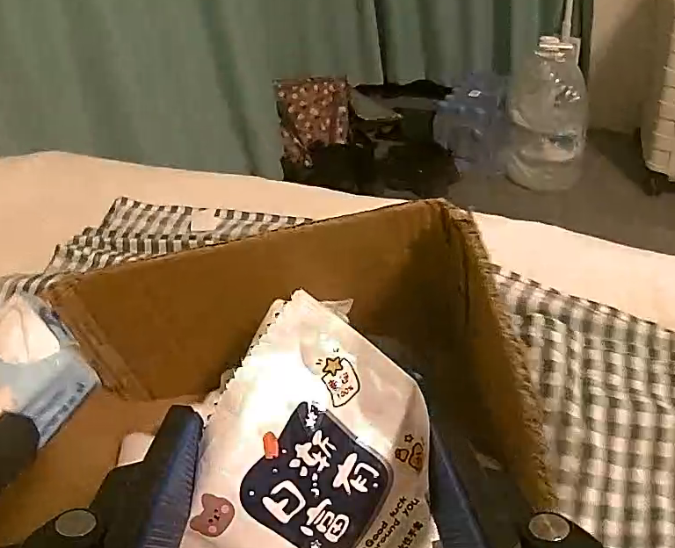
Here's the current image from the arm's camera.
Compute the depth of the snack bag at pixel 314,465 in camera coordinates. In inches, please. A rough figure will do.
4 in.
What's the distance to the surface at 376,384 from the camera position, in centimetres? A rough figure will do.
12 cm.
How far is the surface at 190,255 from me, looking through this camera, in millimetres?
308 mm.
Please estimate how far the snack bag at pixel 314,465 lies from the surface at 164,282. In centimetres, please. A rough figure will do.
23 cm.
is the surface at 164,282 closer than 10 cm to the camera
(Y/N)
N.
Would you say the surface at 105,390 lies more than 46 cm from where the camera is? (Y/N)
N.
